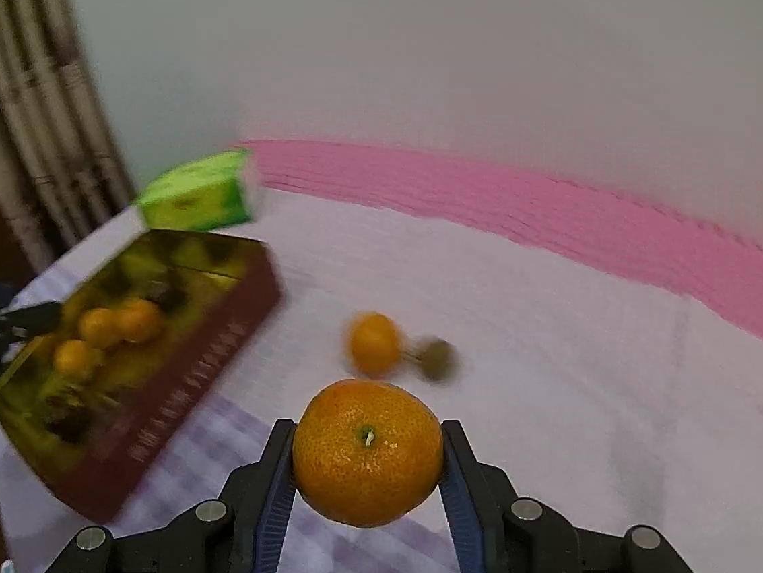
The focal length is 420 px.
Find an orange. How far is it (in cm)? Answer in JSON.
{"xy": [366, 440], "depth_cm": 9.6}
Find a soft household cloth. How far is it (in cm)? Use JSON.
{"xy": [624, 407], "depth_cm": 21.0}
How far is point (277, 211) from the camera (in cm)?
45.0
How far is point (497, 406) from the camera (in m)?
0.232
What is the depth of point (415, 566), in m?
0.175
